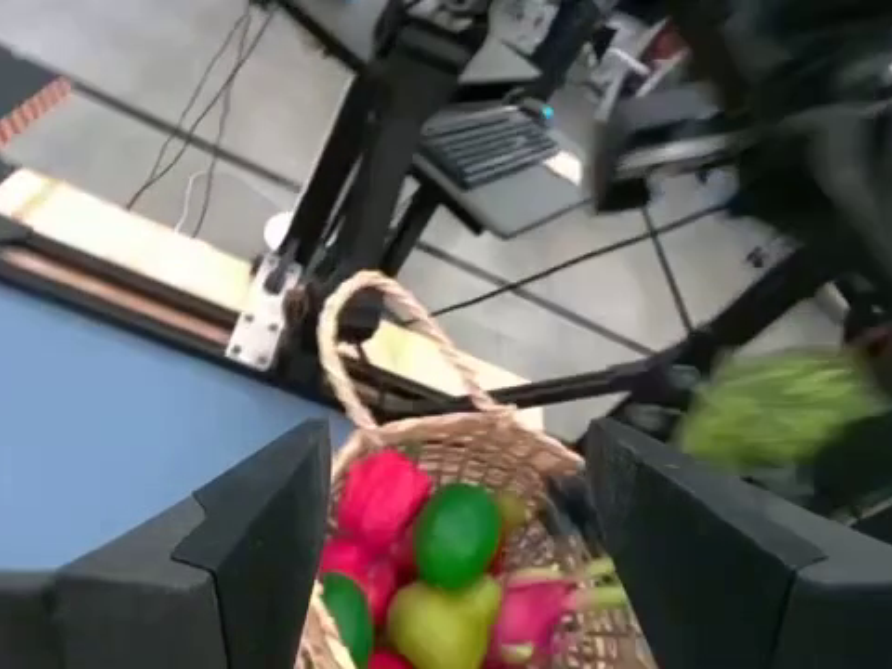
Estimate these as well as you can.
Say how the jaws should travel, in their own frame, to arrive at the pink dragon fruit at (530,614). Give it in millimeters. The fingertips need to go 91mm right, 312mm down and 278mm forward.
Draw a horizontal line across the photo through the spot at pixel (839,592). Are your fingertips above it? Yes.
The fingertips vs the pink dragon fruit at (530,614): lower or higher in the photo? The fingertips are higher in the photo.
